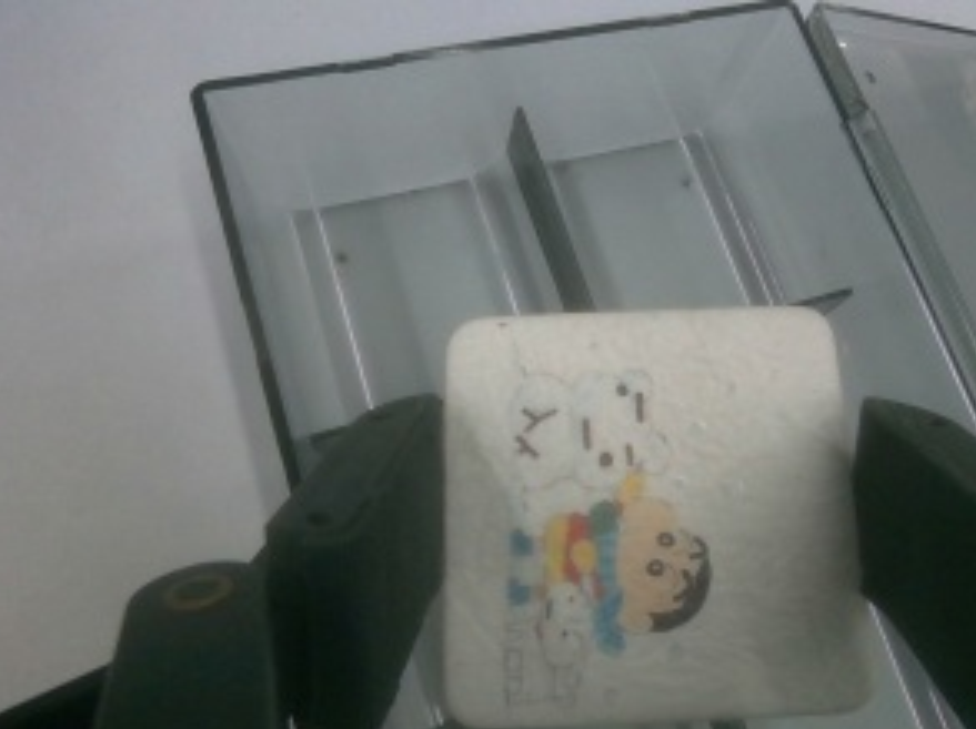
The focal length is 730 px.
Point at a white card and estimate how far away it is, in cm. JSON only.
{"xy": [651, 577], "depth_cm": 8.9}
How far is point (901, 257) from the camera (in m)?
0.15
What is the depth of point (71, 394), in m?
0.15
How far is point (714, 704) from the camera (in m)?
0.09
